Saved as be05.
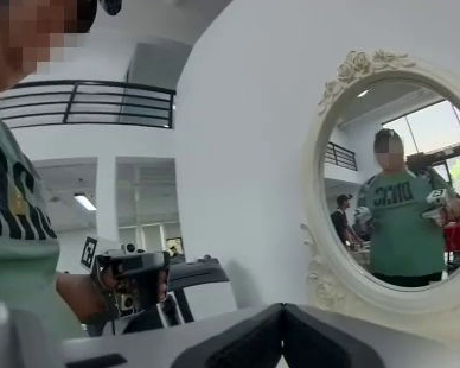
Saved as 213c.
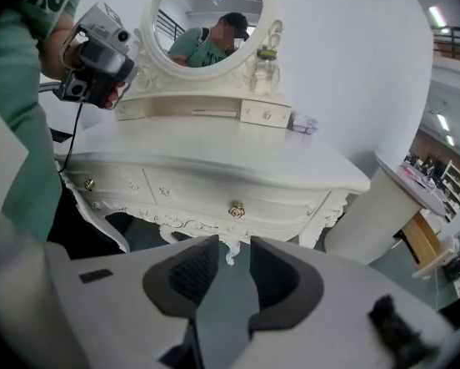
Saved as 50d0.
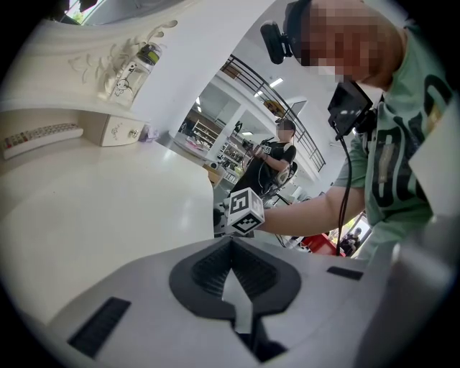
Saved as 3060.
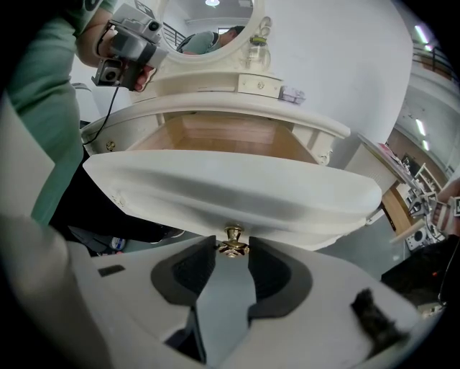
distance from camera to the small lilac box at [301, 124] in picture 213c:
14.7 inches
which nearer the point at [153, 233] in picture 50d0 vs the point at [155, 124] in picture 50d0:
the point at [153, 233] in picture 50d0
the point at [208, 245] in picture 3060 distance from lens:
3.6 inches
